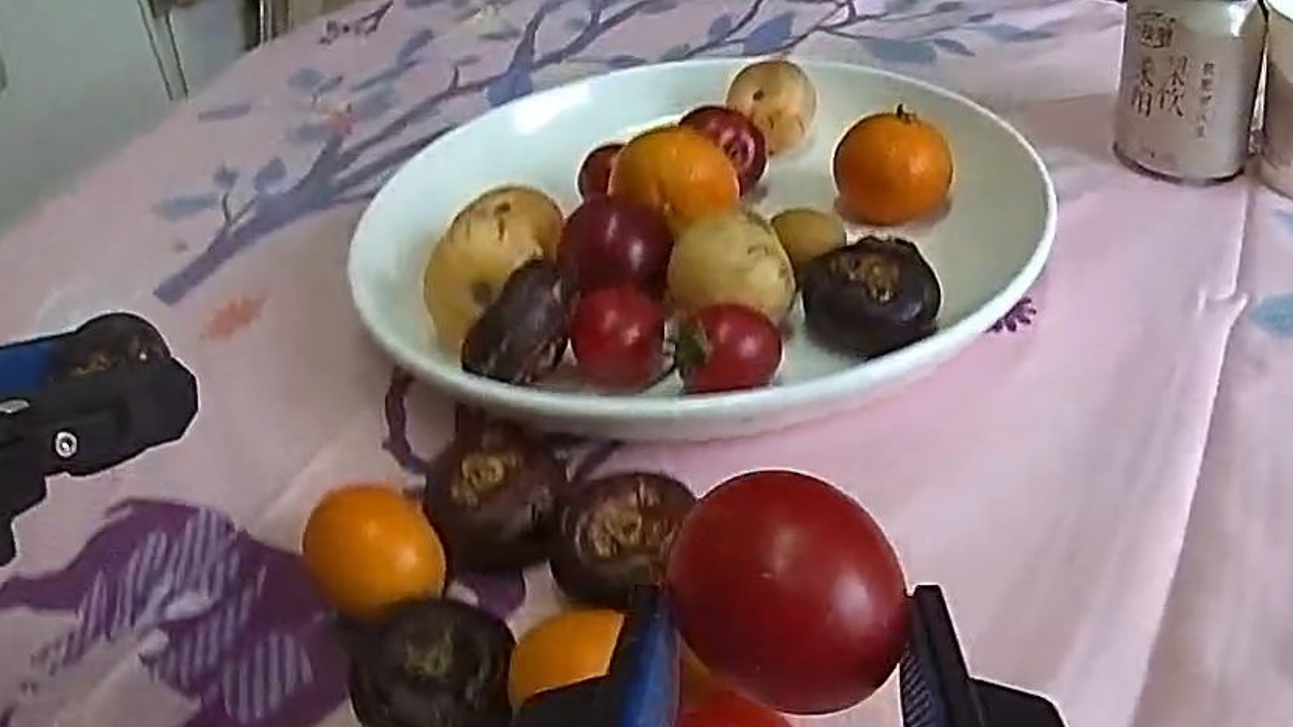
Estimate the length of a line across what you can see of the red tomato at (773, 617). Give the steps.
True span ≈ 2.8 cm
Opposite edges: (729, 684), (852, 499)
Span in the image = √((852 - 729)² + (684 - 499)²) = 222 px
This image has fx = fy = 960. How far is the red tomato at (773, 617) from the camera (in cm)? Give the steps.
Distance = focal length × true span / span in the image = 960 × 2.8 / 222 = 12.1 cm
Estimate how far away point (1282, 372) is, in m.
0.29
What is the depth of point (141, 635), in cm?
22.8
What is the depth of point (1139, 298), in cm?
32.9
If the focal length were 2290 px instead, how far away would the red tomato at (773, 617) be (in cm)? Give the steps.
Distance = focal length × true span / span in the image = 2290 × 2.8 / 222 = 28.9 cm
